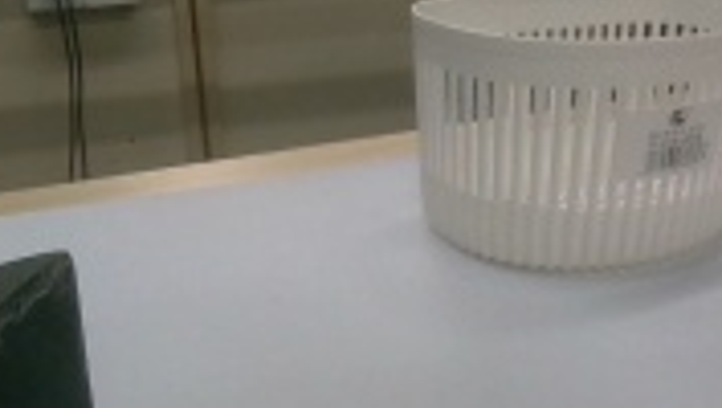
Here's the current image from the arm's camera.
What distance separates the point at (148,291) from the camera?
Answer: Looks like 14.6 inches.
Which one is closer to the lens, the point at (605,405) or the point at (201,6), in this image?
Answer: It's the point at (605,405).
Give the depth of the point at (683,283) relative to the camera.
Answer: It's roughly 14.3 inches from the lens.
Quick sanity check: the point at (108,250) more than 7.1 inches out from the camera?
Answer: yes
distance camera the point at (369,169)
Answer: It's about 19.4 inches away.
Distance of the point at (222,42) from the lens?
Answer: Maybe 61.6 inches.
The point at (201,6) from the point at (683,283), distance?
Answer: Straight line: 50.4 inches.
